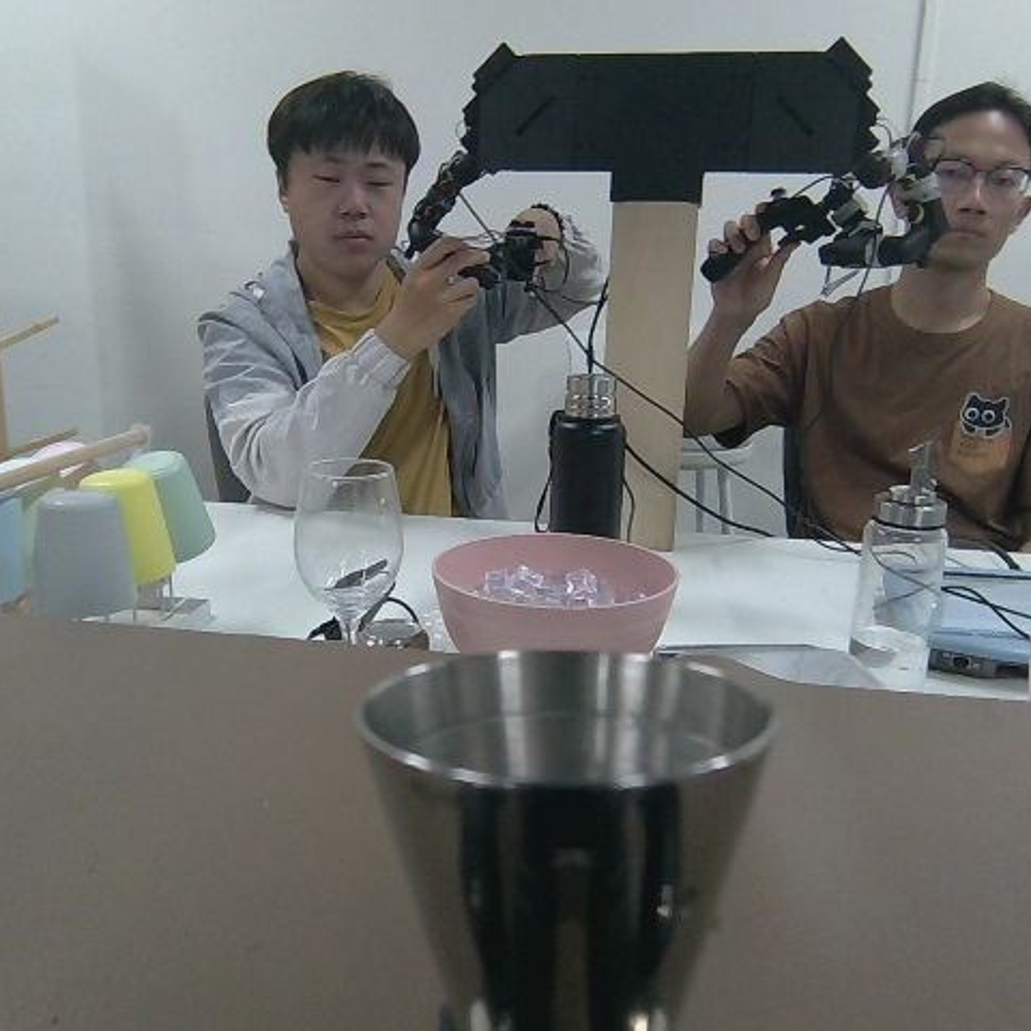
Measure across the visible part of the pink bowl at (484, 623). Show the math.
Actual span ≈ 17.4 cm
Opposite edges: (437, 592), (673, 592)
Span in the image = 673 - 437 = 236 px
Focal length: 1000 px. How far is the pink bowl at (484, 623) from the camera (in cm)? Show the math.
Depth = focal length * actual span / span in the image = 1000 * 17.4 / 236 = 73.7 cm
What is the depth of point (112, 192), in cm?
248.3
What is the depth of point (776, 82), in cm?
102.8
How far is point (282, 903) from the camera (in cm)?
37.2
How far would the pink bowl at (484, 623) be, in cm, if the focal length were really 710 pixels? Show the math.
Depth = focal length * actual span / span in the image = 710 * 17.4 / 236 = 52.3 cm
